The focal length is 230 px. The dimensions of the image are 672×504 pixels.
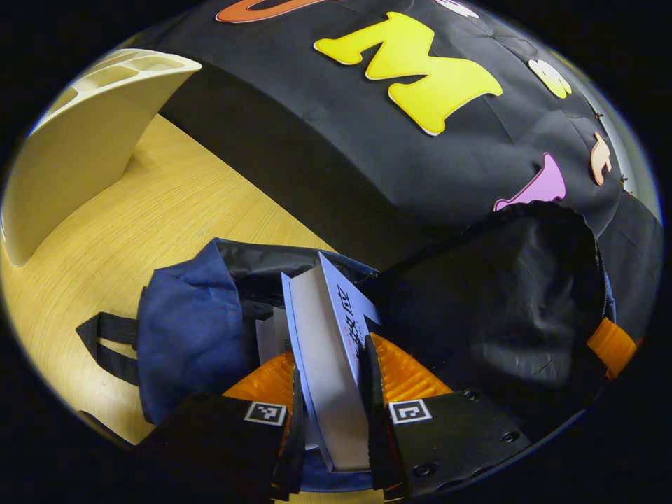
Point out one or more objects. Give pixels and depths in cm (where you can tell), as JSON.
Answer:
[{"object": "wooden table", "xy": [169, 211], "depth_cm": 22.1}, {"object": "black strap", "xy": [106, 342]}, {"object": "pale-blue book", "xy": [323, 336], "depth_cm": 12.1}, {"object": "cream bookshelf", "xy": [78, 140]}, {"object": "navy schoolbag", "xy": [190, 336], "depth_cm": 13.4}]

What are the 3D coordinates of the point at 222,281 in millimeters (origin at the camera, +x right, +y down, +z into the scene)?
(-101, 29, 177)

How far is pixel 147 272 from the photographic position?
16.0cm

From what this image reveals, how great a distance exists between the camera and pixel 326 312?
0.431 ft

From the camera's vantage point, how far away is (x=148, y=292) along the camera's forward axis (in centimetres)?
13.0

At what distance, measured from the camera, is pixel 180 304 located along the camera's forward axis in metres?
0.144

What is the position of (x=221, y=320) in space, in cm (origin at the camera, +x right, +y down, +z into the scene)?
(-10.0, 6.8, 16.7)

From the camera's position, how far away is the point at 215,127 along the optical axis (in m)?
0.345

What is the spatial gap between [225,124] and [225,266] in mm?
375

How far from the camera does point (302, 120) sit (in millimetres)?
342

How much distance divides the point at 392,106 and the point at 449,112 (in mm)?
121

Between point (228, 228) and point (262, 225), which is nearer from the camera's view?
point (228, 228)

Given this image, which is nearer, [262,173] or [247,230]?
[247,230]

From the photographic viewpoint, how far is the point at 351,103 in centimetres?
32.3

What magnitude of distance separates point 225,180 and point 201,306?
0.302 metres

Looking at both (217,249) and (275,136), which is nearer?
(217,249)

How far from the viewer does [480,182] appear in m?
0.376

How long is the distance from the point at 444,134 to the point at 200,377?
538mm
